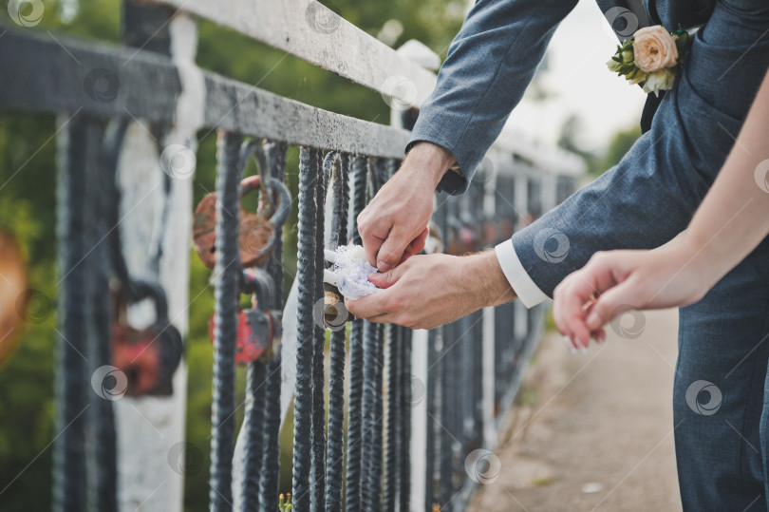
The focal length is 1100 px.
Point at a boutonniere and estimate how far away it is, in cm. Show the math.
Position in the image: (651, 57)
Edge pixels: (617, 73), (690, 40)
Apparent size = √((690 − 617)² + (73 − 40)²) = 80 px
True size ≈ 9.0 cm
Depth = focal length × true size / apparent size = 1100 × 9.0 / 80 = 123.8 cm
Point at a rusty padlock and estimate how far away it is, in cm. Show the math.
Position in the image: (145, 344)
Edge pixels: (136, 281), (153, 394)
Apparent size = √((153 − 136)² + (394 − 281)²) = 114 px
True size ≈ 8.9 cm
Depth = focal length × true size / apparent size = 1100 × 8.9 / 114 = 85.9 cm
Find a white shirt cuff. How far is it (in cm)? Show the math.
Position in the image: (518, 275)
Edge pixels: (499, 244), (535, 305)
Apparent size = √((535 − 499)² + (305 − 244)²) = 71 px
True size ≈ 7.6 cm
Depth = focal length × true size / apparent size = 1100 × 7.6 / 71 = 117.7 cm
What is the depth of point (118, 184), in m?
0.836
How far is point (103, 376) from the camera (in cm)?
82.5
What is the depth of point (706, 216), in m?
0.987
